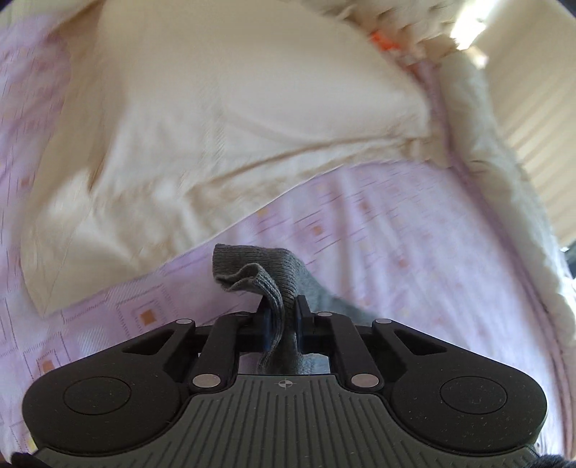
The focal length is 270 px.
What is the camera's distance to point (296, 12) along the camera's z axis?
0.300 m

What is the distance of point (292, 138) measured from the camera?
255 millimetres

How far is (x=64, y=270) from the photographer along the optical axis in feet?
0.491

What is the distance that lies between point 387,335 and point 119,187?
20.8 cm

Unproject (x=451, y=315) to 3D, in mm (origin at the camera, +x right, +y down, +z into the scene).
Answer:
(202, 92, 276)

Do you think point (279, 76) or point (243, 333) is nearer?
point (243, 333)

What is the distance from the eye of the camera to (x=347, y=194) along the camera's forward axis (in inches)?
11.73

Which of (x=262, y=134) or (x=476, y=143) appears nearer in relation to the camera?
(x=262, y=134)

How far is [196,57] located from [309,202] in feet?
0.587

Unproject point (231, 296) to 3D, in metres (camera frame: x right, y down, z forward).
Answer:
(-0.042, 0.042, 0.199)

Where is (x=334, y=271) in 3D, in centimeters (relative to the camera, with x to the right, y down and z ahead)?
(4.3, 2.8, 23.9)

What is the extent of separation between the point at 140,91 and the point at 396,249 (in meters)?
0.297

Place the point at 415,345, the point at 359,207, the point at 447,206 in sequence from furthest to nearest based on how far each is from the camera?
the point at 447,206 → the point at 359,207 → the point at 415,345

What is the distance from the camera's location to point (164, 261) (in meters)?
0.190

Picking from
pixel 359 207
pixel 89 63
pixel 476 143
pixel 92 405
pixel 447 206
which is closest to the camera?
pixel 92 405

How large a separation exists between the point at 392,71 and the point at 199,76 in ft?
1.113

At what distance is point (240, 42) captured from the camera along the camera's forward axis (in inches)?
8.18

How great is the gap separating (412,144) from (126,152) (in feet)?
1.393

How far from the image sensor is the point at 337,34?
32.0 cm

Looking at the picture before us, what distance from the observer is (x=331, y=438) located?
4.4 centimetres

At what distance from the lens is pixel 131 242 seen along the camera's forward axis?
184mm

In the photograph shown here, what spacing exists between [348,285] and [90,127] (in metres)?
0.267

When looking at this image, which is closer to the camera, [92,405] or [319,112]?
[92,405]
